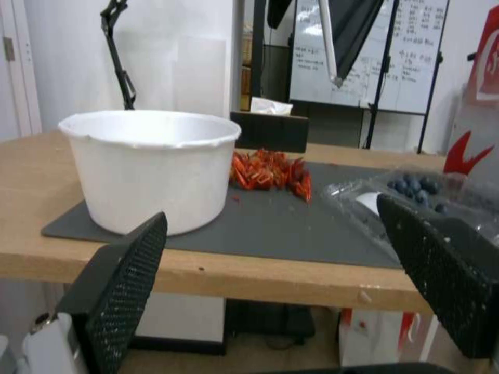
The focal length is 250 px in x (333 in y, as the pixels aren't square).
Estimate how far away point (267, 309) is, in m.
1.280
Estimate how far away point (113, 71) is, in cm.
84.2
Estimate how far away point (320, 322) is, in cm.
132.2
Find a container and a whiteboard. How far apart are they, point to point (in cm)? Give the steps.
Container: at (146, 162), depth ≈ 25.7 cm
Whiteboard: at (420, 18), depth ≈ 234.4 cm
Gap in the image plane ≈ 207.1 cm
Depth gap = 234.4 - 25.7 = 208.7 cm
Straight-line distance = √(gap in the image plane² + depth gap²) = √(207.1² + 208.7²) = 294.0 cm
